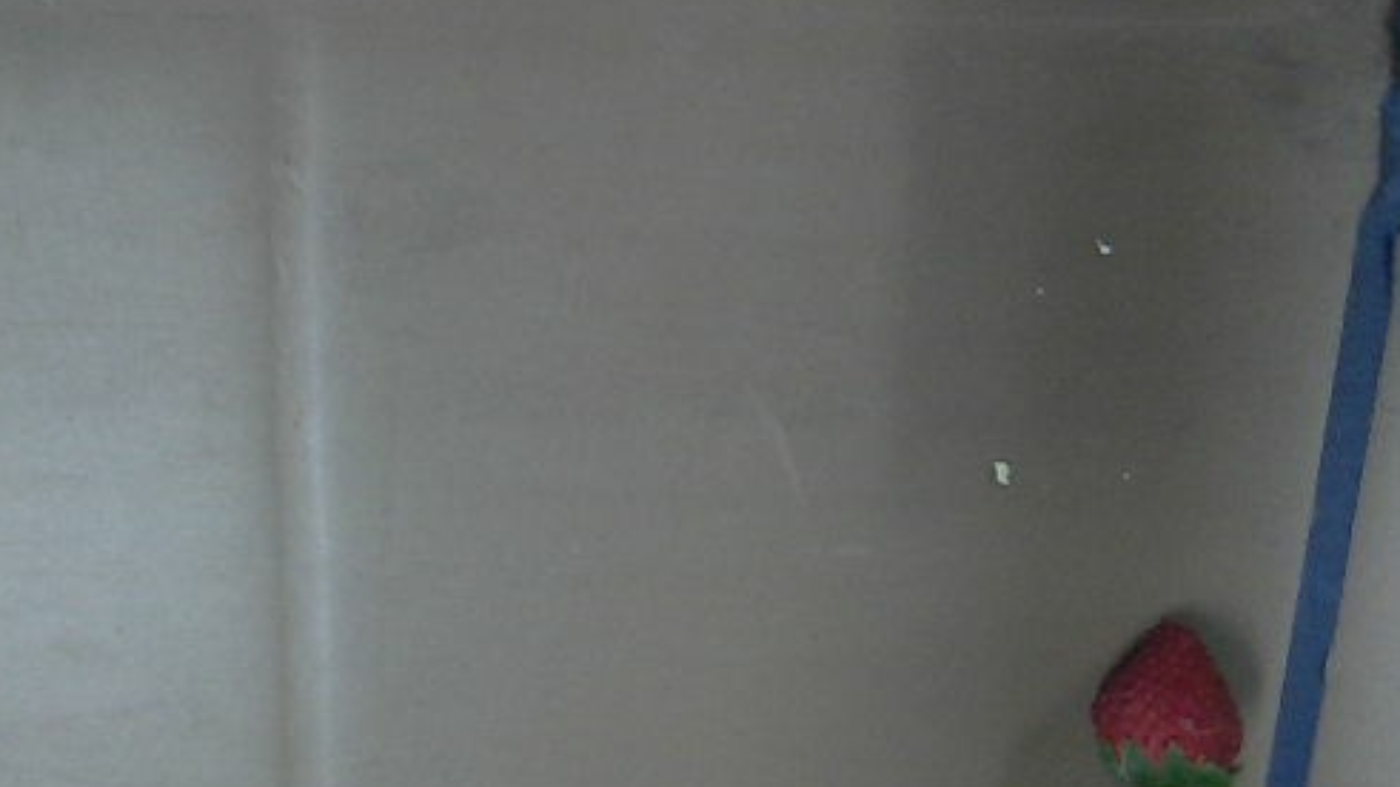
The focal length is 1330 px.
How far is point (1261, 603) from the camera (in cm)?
29.6
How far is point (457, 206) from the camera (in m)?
0.278
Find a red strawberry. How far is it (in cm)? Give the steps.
Pixel: (1167, 717)
Endpoints: (1100, 751), (1228, 688)
Span in pixels = √((1228 − 1100)² + (751 − 688)²) = 143 px
Actual span ≈ 2.9 cm
Depth = focal length × actual span ÷ span in pixels = 1330 × 2.9 ÷ 143 = 27.0 cm
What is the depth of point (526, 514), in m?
0.295
